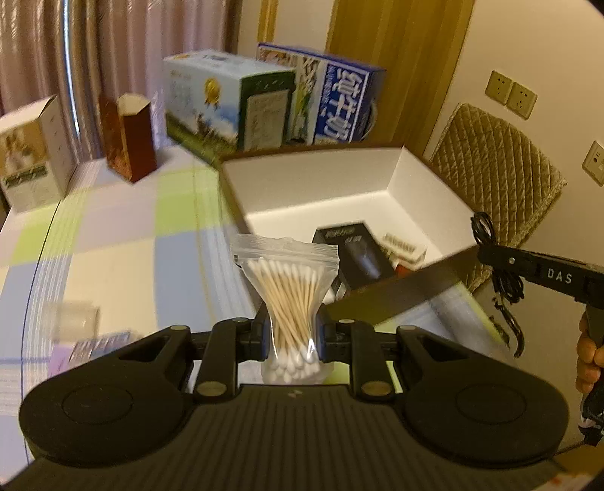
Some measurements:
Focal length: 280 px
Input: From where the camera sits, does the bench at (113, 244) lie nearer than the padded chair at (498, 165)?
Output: yes
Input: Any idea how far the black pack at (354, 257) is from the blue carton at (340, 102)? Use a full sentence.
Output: Between the black pack at (354, 257) and the blue carton at (340, 102), the distance is 32.7 cm.
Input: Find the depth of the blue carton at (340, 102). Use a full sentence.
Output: The camera is separated from the blue carton at (340, 102) by 50.6 cm.
